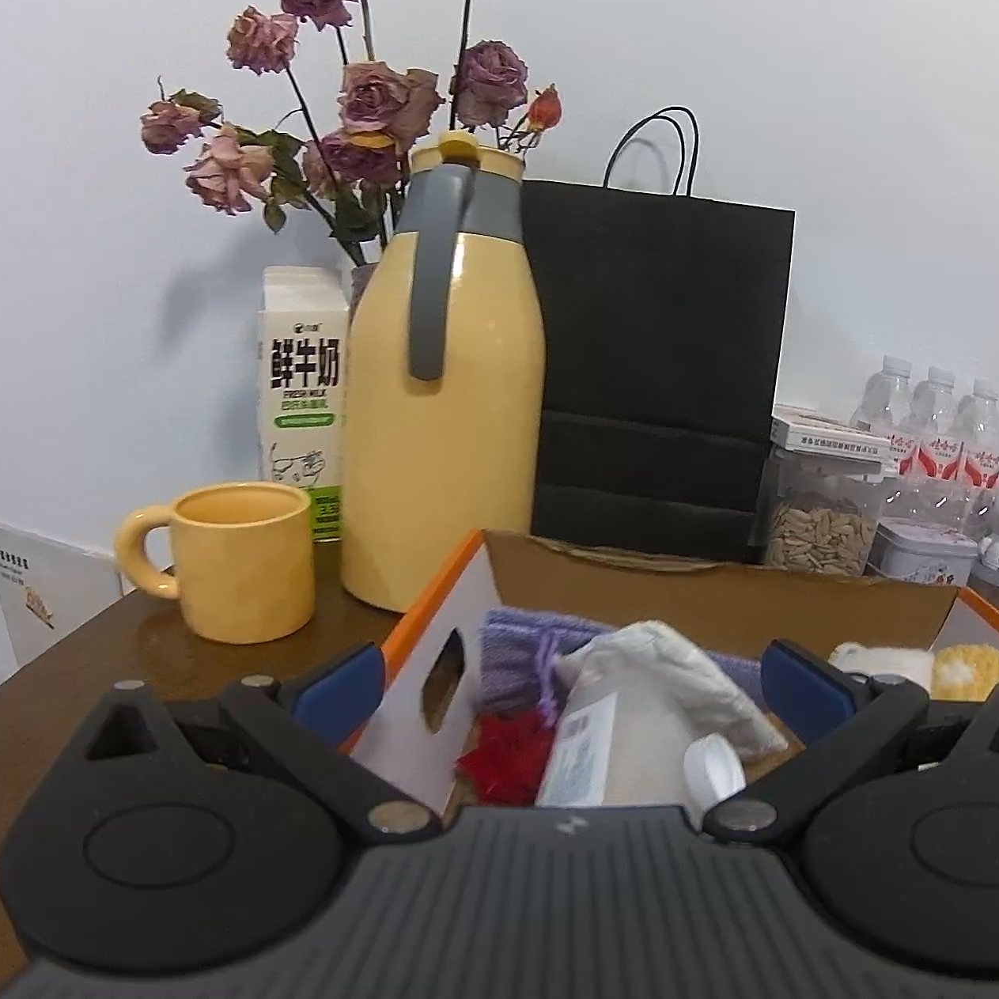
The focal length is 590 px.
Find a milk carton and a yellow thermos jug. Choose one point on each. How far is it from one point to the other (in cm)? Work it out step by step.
Milk carton: pixel (307, 312), depth ~ 41.4 cm
Yellow thermos jug: pixel (443, 390), depth ~ 33.5 cm
Offset across the image ~ 15.7 cm
Depth offset = 41.4 - 33.5 = 7.9 cm
Distance = sqrt(offset across the image**2 + depth offset**2) = sqrt(15.7**2 + 7.9**2) = 17.6 cm
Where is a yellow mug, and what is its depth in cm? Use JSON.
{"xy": [241, 539], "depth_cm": 29.0}
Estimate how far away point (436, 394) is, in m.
0.335
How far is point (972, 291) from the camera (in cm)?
53.3
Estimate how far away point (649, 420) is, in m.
0.483
